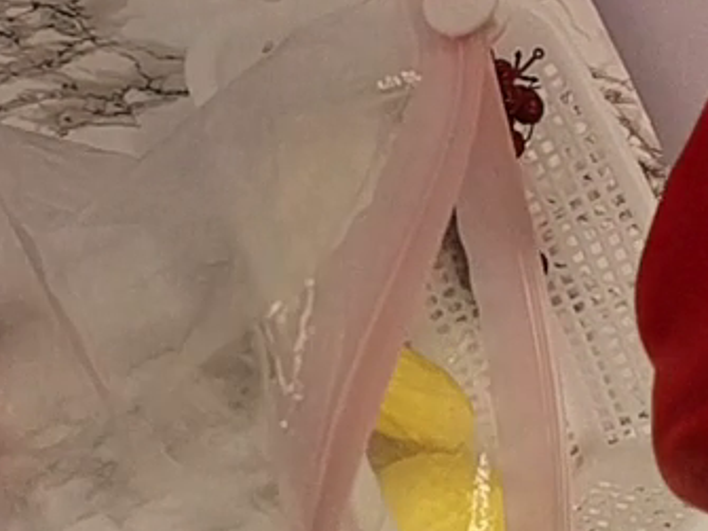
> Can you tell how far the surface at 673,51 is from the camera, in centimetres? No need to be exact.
Approximately 63 centimetres.
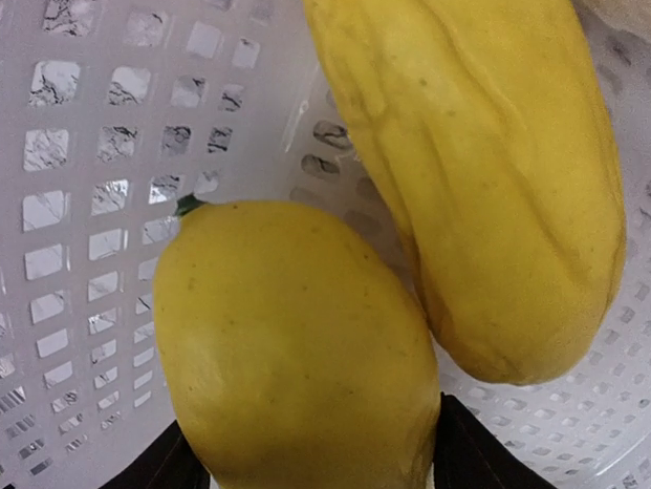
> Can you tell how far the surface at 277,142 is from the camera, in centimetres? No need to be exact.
Approximately 9 centimetres.
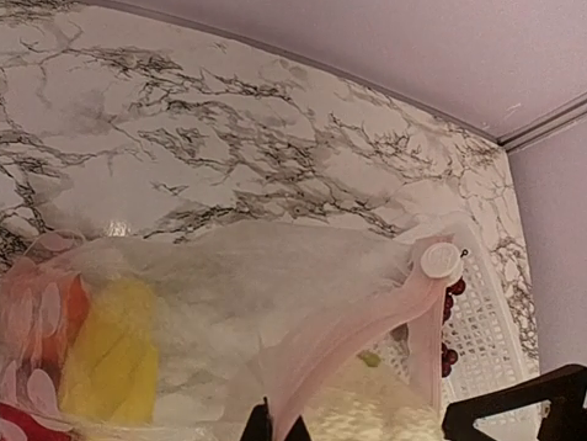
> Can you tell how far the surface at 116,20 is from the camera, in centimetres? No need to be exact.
Approximately 41 centimetres.
